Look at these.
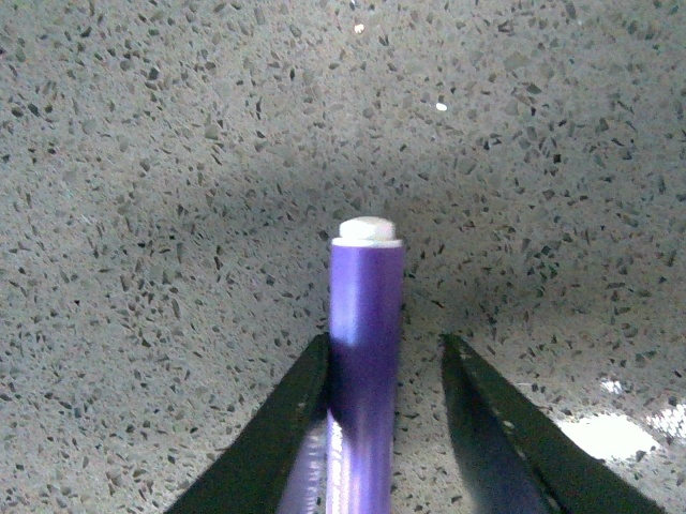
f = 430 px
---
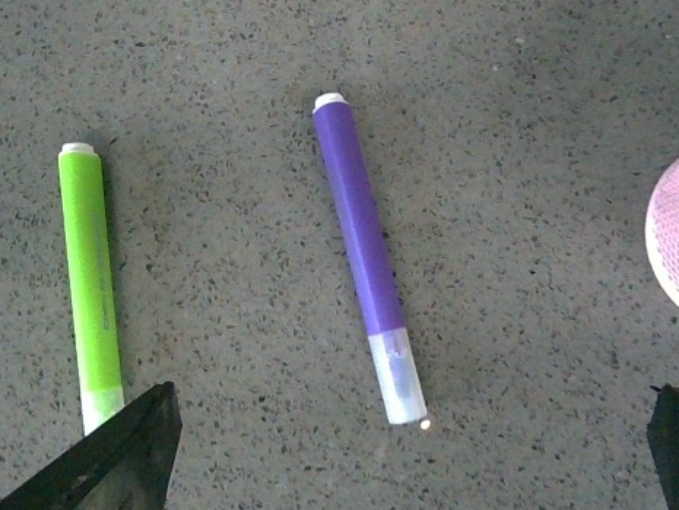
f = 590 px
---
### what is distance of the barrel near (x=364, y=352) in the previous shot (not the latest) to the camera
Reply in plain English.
About 9.0cm.

